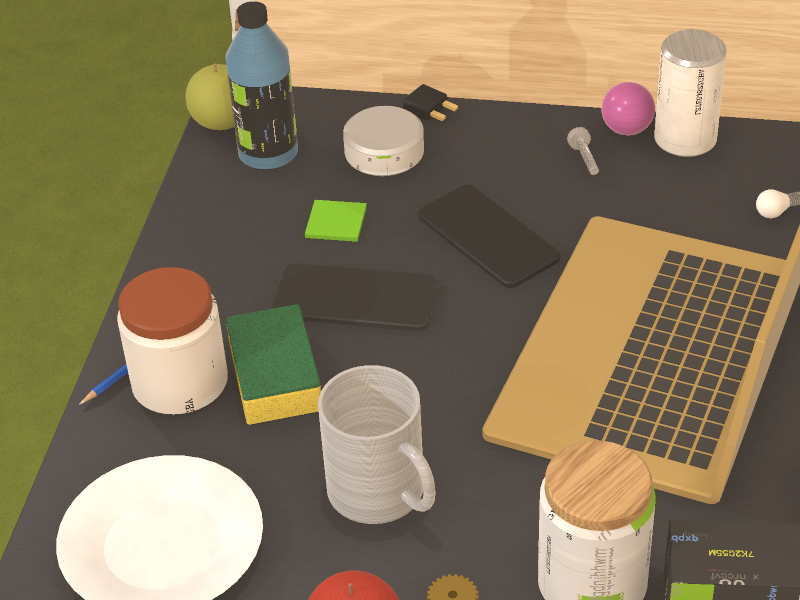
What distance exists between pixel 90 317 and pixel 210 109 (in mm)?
1261

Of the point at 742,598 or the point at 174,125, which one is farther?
the point at 174,125

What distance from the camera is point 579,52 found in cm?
214.1

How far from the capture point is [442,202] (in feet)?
5.767

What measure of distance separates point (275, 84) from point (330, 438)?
1.593 ft

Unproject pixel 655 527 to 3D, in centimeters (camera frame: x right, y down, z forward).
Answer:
(21.6, 19.2, 144.7)

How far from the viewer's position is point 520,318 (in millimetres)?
1640

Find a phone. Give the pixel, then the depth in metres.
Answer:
(489, 236), 1.716 metres

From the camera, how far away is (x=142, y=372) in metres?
1.530

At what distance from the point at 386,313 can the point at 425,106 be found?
0.318 metres

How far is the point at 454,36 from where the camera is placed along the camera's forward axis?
7.076 feet

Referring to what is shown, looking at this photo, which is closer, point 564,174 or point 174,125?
point 564,174

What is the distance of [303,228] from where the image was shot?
174.9 cm

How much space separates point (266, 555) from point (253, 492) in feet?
0.235

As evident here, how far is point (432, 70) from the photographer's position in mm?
2199

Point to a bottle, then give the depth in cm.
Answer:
(261, 91), 175.3 cm

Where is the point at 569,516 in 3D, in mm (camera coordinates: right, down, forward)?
(128, 164, 1297)

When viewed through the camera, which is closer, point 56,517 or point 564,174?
point 56,517

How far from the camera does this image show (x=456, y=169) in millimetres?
1809
